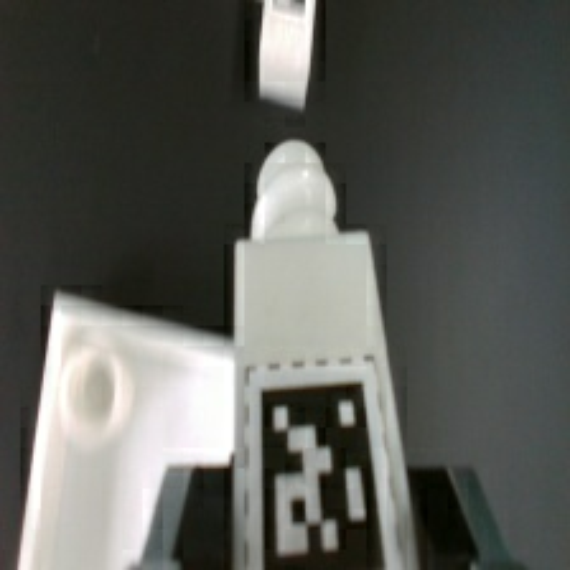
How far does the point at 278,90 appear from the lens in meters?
0.265

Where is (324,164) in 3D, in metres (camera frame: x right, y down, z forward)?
(0.023, -0.043, 0.265)

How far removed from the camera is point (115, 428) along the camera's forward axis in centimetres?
24.2

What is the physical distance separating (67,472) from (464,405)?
0.811ft

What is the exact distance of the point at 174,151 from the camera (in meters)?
0.257

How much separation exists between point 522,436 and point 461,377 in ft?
0.151

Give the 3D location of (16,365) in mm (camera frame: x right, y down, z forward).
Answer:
(-163, 28, 241)

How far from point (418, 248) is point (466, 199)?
0.128 ft

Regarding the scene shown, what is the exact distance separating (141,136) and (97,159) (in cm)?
2.7

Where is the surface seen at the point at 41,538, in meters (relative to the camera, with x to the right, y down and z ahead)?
(-0.144, 0.085, 0.235)

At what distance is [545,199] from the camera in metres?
0.278

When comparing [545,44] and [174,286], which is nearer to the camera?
[174,286]

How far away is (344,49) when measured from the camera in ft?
0.893

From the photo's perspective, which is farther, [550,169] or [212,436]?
[550,169]

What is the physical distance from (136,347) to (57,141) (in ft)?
0.288

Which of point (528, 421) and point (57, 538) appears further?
point (528, 421)

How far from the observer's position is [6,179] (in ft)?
0.809

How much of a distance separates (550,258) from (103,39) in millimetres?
308

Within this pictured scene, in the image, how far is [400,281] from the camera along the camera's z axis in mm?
264

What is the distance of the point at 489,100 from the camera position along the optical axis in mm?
278

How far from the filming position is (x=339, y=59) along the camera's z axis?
0.890ft
